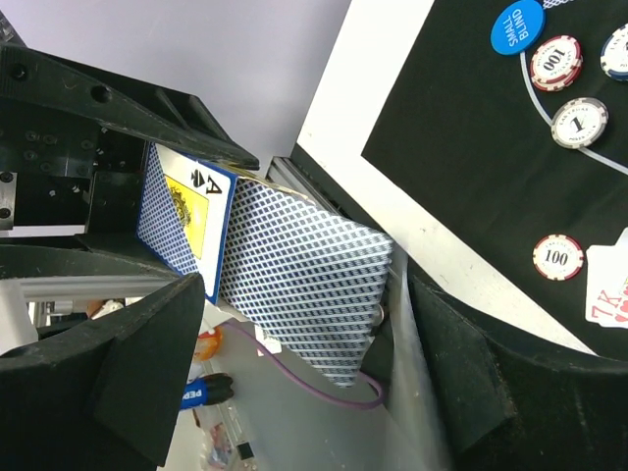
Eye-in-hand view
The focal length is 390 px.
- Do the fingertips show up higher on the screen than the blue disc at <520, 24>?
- No
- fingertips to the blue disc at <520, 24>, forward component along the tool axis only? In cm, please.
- 30.8 cm
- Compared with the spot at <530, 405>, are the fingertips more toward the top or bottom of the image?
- Top
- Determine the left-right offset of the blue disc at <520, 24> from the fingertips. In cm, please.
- Right by 20.3 cm
